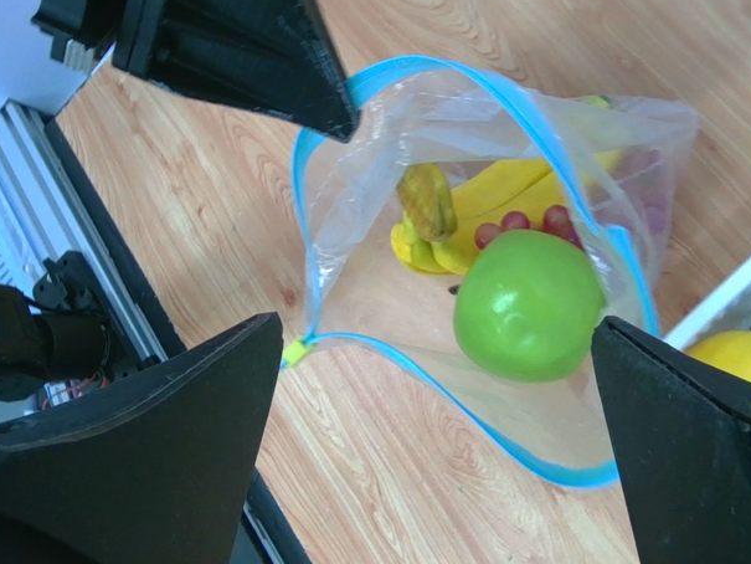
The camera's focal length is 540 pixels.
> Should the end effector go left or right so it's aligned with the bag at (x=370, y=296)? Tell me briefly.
Left, that's it.
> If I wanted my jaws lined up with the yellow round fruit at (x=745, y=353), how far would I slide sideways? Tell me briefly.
Best guess: 17.3cm to the right.
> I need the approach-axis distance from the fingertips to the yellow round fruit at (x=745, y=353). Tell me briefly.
Still 6.8cm.
